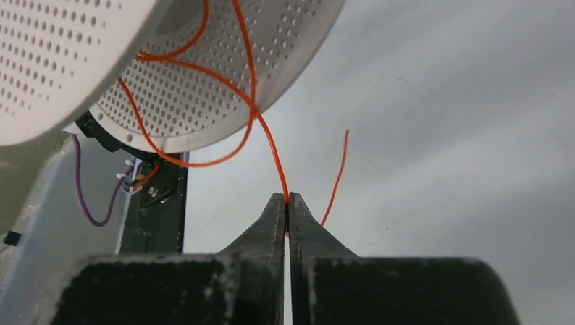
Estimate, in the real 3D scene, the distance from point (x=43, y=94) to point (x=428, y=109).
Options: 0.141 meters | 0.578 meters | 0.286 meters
0.286 meters
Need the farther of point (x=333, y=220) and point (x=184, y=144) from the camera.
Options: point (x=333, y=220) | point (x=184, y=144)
point (x=333, y=220)
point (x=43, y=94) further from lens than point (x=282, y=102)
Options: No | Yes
No
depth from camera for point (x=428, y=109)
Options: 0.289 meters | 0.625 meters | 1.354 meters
0.289 meters
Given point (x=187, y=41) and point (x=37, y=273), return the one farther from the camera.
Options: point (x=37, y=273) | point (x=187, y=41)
point (x=37, y=273)
